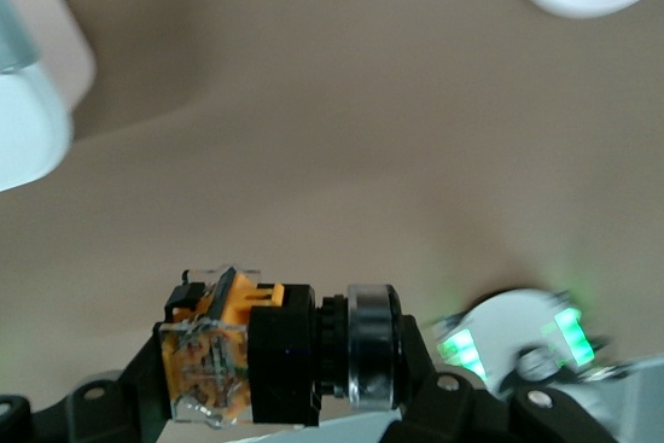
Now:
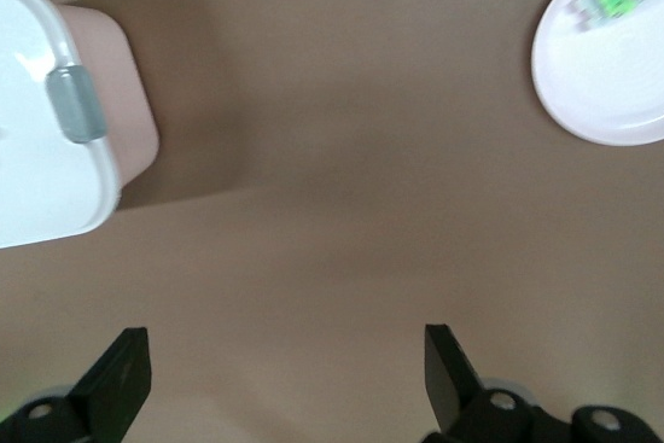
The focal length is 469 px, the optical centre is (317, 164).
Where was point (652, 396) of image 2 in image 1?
[601, 236]
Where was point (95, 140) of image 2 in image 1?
[28, 68]
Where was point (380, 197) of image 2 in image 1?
[355, 90]
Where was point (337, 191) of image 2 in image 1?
[308, 90]
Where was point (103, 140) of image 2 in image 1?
[38, 66]
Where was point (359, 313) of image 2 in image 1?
[340, 209]
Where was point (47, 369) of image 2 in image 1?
[11, 322]
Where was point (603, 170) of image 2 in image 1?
[574, 37]
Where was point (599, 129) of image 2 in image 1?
out of view
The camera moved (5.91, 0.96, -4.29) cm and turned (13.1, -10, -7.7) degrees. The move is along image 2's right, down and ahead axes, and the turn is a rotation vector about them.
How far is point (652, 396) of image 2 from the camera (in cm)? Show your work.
Same point in image 1: (601, 236)
Lens distortion: small
With the camera's turn undone = (601, 236) rotated by (-13.1, 10, 7.7) degrees = (735, 425)
Parallax in x = 735 − 652 = 83 px
Pixels from centre = 735 − 317 = 418 px
Depth = (focal length × move right − pixels from centre × move ahead) / parallax = (469 × 5.91 − 418 × (-4.29)) / 83 = (2771.79 − (-1793.22)) / 83 = 4565.01 / 83 = 55.0 cm
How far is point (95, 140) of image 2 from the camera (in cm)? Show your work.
Same point in image 1: (28, 68)
Lens distortion: small
With the camera's turn undone = (28, 68) rotated by (-13.1, 10, 7.7) degrees = (143, 151)
Parallax in x = 143 − 95 = 48 px
Pixels from centre = 143 − 317 = -174 px
Depth = (focal length × move right − pixels from centre × move ahead) / parallax = (469 × 5.91 − (-174) × (-4.29)) / 48 = (2771.79 − 746.46) / 48 = 2025.33 / 48 = 42.2 cm
